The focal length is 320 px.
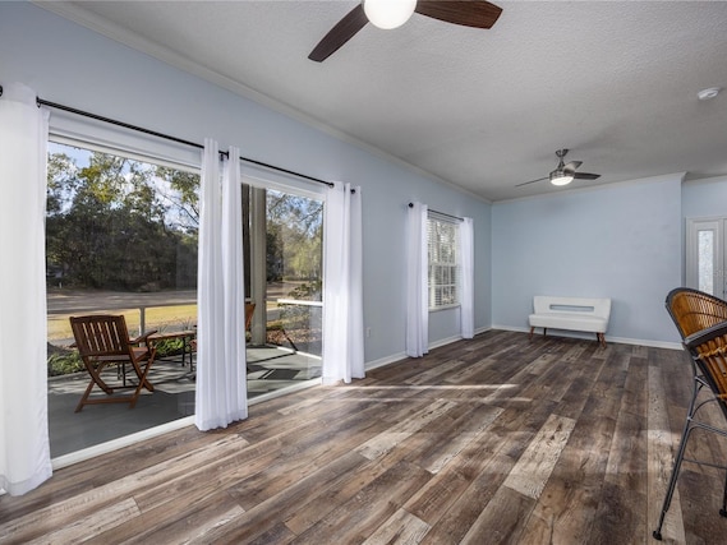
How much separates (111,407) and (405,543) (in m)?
2.25

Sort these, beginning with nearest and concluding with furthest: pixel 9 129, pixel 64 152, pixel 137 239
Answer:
1. pixel 9 129
2. pixel 64 152
3. pixel 137 239

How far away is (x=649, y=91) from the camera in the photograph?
9.01 feet

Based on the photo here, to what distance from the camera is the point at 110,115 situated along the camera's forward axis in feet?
6.42

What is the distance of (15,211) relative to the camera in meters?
1.57

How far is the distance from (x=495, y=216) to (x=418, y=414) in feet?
17.4

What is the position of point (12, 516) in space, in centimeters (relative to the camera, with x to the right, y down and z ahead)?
(-167, 116, 144)

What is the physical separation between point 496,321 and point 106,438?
646 cm

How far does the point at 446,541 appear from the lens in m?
1.39

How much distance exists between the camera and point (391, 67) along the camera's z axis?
7.83ft

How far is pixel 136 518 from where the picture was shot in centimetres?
146

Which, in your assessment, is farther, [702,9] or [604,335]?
[604,335]

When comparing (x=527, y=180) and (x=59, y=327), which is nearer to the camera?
(x=59, y=327)

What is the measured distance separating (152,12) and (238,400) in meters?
2.63

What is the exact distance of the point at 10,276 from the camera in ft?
5.11

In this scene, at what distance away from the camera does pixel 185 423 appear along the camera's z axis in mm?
2337

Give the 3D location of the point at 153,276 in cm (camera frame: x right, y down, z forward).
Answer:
(-162, 3, 238)

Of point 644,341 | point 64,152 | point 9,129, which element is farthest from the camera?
point 644,341

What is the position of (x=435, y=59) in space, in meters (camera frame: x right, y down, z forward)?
(0.50, -1.53, 2.30)

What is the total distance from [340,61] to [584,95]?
6.89ft

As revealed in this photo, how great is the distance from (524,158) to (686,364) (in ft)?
10.7

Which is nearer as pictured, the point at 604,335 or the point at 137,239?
the point at 137,239

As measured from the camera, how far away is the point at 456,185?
557cm
